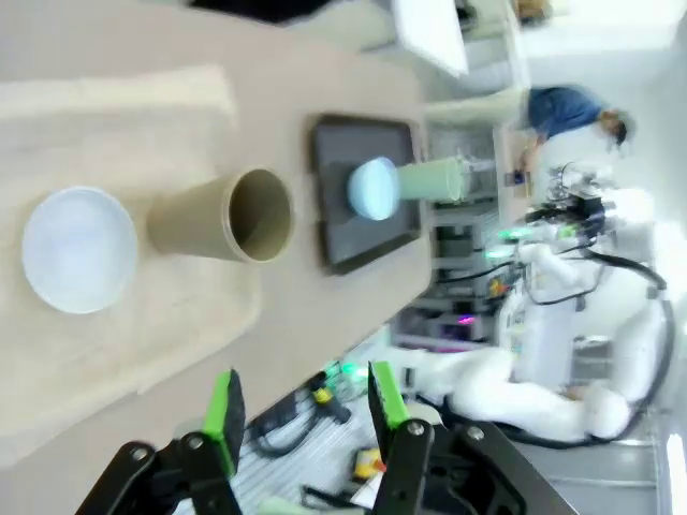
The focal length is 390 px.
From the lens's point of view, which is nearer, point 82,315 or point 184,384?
point 82,315

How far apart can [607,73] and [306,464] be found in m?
4.718

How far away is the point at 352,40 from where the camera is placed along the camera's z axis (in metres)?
2.234

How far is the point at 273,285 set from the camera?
1.923 ft

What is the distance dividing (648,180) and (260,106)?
5.180m

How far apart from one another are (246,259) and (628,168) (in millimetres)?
5275

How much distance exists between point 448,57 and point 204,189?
4.109 ft

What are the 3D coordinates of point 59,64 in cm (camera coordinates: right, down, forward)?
(-29.4, -21.4, 30.1)

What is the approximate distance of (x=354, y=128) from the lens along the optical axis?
0.738 m

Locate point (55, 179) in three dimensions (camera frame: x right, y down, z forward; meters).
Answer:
(-0.279, -0.086, 0.312)

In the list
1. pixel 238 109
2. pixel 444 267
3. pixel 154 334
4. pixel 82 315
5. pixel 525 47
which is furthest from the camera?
pixel 525 47

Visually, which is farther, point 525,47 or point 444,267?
point 525,47

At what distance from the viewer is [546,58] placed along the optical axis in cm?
333.3

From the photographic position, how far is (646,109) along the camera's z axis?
132.69 inches

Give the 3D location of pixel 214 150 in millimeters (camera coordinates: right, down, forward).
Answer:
(-155, -147, 468)

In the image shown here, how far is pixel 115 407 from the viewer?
37.8cm

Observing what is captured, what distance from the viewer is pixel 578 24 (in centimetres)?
295.4

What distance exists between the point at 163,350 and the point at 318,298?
310 mm

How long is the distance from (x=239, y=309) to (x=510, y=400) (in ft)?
2.082

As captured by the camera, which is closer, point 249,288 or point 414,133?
point 249,288

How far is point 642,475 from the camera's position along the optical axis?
2311 mm

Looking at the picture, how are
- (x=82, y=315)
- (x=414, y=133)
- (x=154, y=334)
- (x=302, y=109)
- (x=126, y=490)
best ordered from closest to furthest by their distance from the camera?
1. (x=126, y=490)
2. (x=82, y=315)
3. (x=154, y=334)
4. (x=302, y=109)
5. (x=414, y=133)

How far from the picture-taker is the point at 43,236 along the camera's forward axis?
0.977ft
